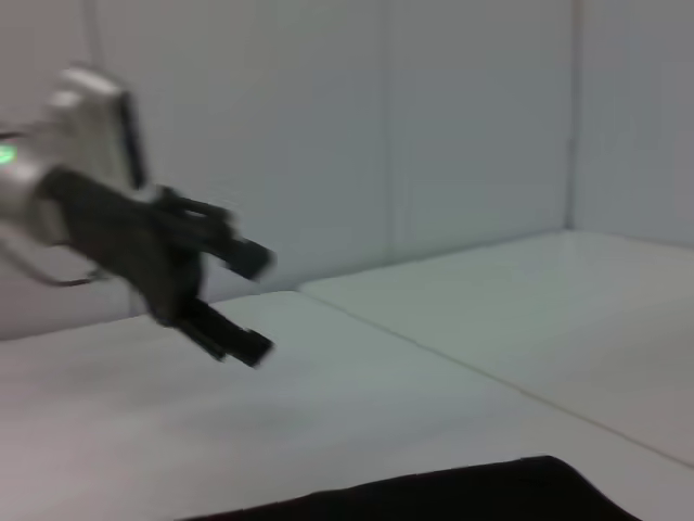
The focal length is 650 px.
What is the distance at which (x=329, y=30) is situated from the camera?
0.86m

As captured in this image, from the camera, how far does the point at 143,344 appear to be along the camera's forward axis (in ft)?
2.28

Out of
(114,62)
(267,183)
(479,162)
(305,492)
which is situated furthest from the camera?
(479,162)

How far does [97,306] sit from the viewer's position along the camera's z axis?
77.1 centimetres

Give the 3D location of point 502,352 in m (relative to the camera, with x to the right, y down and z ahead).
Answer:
(0.146, 0.089, 0.647)

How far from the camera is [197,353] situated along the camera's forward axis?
666mm

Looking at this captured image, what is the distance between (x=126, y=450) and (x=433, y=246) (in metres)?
0.66

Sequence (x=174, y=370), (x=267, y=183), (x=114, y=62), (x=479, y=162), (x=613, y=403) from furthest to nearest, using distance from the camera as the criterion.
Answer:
1. (x=479, y=162)
2. (x=267, y=183)
3. (x=114, y=62)
4. (x=174, y=370)
5. (x=613, y=403)

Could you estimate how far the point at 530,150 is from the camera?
3.667 ft

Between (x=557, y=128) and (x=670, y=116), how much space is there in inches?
7.15

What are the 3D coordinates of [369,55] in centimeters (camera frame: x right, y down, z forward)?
(2.1, -28.3, 90.6)

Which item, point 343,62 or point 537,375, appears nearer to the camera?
point 537,375

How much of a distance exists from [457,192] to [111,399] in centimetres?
65.3

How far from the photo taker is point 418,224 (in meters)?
1.02

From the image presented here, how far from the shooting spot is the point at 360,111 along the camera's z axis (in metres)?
0.92

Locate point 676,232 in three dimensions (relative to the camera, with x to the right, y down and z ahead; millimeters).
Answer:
(511, -46, 1052)

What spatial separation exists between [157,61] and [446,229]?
1.680 feet

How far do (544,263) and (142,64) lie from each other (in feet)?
2.04

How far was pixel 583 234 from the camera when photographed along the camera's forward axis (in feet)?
3.87

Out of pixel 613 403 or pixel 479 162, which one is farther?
pixel 479 162

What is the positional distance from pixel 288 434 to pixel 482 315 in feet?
1.11

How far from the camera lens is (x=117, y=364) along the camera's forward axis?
25.26 inches

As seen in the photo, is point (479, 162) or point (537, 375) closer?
point (537, 375)
